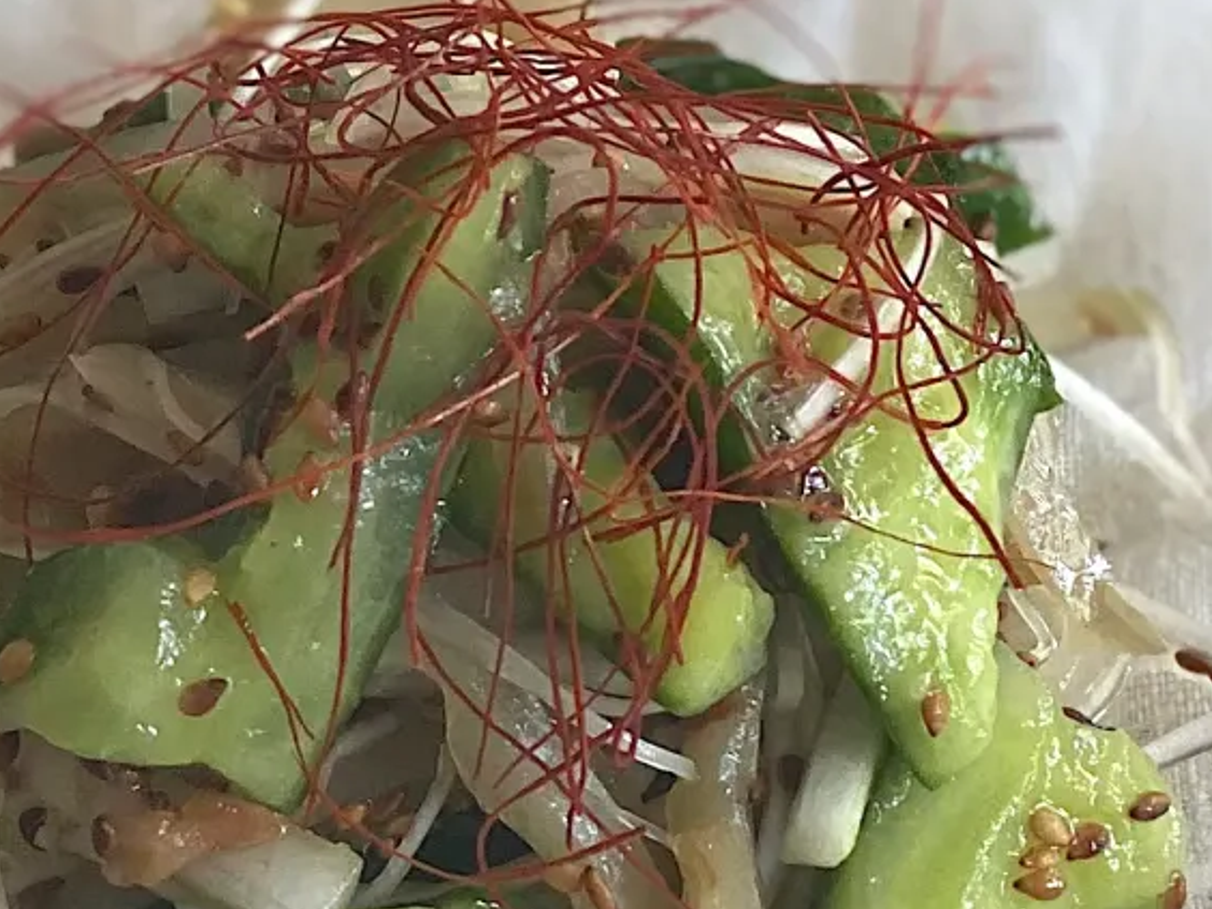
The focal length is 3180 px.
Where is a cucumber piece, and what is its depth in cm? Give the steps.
Pixel: (299, 551)
Edges: (112, 757), (544, 183)
Size in pixels = √((544 - 112)² + (757 - 183)²) = 718 px
Physical size ≈ 4.4 cm
Distance from the camera = focal length × physical size / size in pixels = 3180 × 4.4 / 718 = 19.5 cm
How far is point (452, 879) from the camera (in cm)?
20.2
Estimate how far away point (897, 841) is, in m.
0.203
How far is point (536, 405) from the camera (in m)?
0.201
